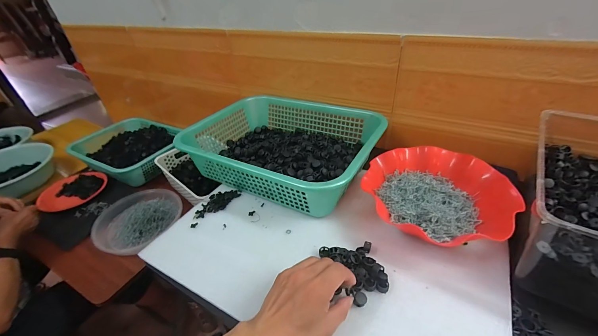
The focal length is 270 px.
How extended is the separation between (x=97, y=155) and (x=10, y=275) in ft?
1.883

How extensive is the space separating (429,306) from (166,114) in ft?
3.934

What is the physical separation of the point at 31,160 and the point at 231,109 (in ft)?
3.781

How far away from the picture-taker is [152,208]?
2.747ft

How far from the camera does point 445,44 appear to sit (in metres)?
0.519

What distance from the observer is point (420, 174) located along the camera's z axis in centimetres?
52.3

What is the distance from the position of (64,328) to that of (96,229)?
296 millimetres

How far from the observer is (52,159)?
1141 millimetres

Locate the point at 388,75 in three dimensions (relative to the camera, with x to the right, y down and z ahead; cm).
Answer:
(19.2, -20.0, 58.7)

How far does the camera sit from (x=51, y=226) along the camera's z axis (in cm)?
80.1

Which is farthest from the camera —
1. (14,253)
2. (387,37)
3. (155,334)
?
(155,334)

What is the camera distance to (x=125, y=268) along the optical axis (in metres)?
0.672

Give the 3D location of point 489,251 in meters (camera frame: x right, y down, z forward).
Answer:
(0.291, 0.128, 0.416)

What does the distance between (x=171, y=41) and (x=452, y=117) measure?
1286 millimetres

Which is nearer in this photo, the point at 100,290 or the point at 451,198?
the point at 451,198

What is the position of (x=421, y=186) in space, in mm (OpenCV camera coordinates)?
(225, 33, 499)

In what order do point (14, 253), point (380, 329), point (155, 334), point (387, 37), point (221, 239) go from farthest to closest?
point (155, 334)
point (14, 253)
point (387, 37)
point (221, 239)
point (380, 329)

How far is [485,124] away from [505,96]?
0.064m

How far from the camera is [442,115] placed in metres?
0.593

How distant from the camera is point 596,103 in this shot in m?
0.452

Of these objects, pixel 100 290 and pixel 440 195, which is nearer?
pixel 440 195

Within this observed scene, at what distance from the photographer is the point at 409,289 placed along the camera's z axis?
0.374 meters

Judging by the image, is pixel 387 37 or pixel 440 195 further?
pixel 387 37
